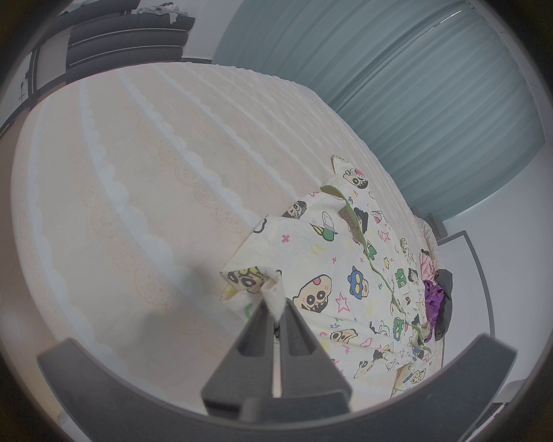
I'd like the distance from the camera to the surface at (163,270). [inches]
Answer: ~3.2 in.
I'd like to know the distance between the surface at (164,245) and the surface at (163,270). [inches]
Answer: ~0.7 in.
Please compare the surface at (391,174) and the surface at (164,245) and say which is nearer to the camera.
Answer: The surface at (164,245).
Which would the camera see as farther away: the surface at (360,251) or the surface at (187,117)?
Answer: The surface at (360,251).
